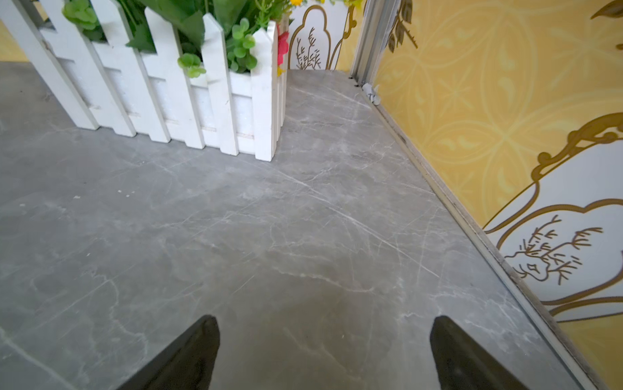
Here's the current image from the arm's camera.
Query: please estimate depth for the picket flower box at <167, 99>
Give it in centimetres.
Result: Depth: 22.8 cm.
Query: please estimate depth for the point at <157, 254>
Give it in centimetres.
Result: Looks like 18.4 cm.
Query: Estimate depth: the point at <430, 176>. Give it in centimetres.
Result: That's 31.5 cm.
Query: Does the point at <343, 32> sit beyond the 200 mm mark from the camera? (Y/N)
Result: Y.
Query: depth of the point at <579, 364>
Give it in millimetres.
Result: 192 mm.
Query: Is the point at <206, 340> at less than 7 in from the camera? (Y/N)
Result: Y.
